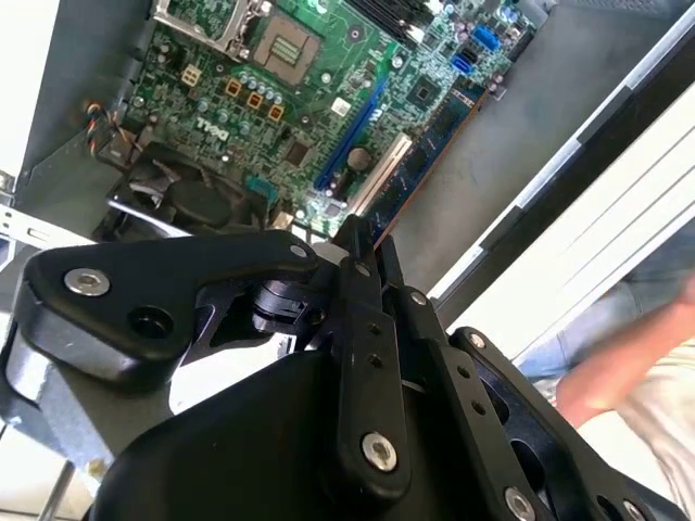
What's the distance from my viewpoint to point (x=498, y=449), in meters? 0.073 m.
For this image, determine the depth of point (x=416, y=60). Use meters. 0.334 m.
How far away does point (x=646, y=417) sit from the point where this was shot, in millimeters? 795 mm.
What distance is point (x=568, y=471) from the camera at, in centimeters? 8.4 cm.
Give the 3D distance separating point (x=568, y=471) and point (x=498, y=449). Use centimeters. 2.3 cm.
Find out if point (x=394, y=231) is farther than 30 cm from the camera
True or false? True.
